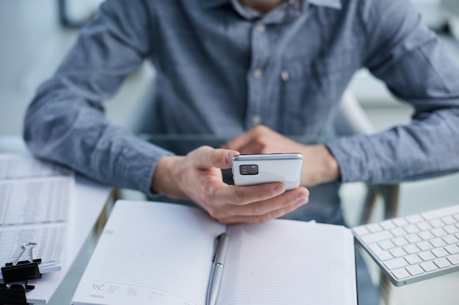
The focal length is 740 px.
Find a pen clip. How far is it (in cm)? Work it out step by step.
Location: (215, 247)
Edge pixels: (213, 261), (220, 234)
Span in pixels = sqrt((220 - 213)^2 + (261 - 234)^2) = 28 px
Real span: about 3.1 cm
Depth = focal length * real span / span in pixels = 740 * 3.1 / 28 = 81.9 cm
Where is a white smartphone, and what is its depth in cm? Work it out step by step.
Location: (267, 169)
Edge pixels: (232, 169), (301, 169)
Span in pixels = 301 - 232 = 69 px
Real span: about 7.0 cm
Depth = focal length * real span / span in pixels = 740 * 7.0 / 69 = 75.1 cm
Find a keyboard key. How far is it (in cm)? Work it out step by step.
Location: (376, 237)
Edge pixels: (361, 239), (392, 235)
Span in pixels = sqrt((392 - 361)^2 + (239 - 235)^2) = 31 px
Real span: about 3.5 cm
Depth = focal length * real span / span in pixels = 740 * 3.5 / 31 = 83.5 cm
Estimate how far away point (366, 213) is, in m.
0.903
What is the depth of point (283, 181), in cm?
77.7
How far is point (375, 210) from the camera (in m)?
0.909
